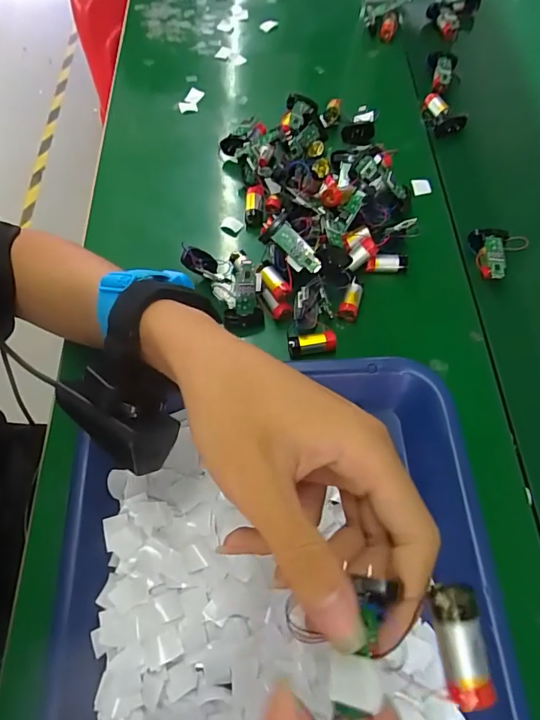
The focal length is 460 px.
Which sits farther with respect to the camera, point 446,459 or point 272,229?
point 272,229

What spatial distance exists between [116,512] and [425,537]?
20.5 cm

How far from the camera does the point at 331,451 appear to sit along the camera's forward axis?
0.175 metres

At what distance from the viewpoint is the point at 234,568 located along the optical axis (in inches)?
11.31

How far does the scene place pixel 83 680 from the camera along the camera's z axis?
25.6cm

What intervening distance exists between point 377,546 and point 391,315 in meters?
0.337

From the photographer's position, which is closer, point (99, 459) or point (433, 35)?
point (99, 459)

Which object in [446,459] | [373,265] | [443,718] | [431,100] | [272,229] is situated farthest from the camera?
[431,100]

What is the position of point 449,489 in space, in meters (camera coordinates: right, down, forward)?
(0.118, 0.085, 0.303)

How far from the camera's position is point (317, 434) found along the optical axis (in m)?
0.175

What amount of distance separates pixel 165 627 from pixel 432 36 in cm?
70.7

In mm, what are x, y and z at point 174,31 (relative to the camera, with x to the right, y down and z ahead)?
(-118, -408, 572)

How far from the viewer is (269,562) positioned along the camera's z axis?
29.0 cm

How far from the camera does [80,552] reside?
28.2 cm

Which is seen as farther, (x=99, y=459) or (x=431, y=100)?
(x=431, y=100)

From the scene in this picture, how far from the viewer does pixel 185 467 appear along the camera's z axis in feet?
1.039

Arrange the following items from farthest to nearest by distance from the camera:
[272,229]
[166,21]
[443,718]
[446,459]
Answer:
[166,21], [272,229], [446,459], [443,718]

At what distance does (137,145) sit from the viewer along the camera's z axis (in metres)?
0.487

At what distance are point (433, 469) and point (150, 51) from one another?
22.25 inches

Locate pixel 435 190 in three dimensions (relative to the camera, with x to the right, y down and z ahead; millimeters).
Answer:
(162, -166, 451)

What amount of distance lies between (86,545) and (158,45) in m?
0.563

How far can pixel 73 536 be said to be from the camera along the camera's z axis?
28.4 cm

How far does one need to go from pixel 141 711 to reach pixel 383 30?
2.245 feet
